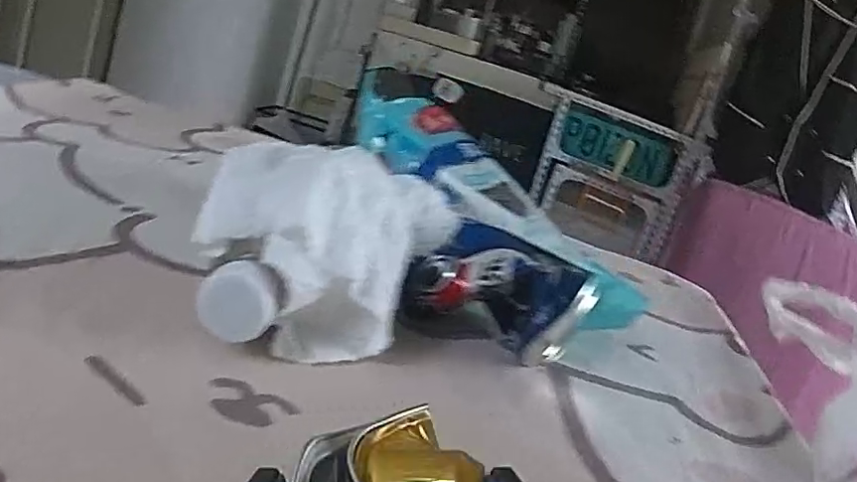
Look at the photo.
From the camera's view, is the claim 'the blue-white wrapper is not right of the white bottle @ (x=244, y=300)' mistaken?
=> yes
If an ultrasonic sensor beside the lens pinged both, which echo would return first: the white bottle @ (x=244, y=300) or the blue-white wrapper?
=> the white bottle
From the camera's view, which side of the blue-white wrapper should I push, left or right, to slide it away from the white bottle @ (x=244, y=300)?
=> left
